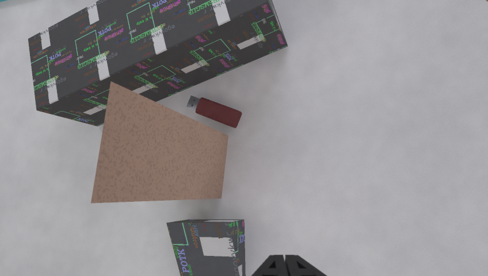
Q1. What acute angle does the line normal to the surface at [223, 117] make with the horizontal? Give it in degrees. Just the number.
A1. 89

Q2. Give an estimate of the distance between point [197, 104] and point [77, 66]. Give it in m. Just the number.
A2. 0.105

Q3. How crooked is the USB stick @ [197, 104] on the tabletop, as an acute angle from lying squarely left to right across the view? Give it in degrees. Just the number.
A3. 24

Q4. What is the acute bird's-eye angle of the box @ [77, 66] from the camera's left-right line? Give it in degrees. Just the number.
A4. 16

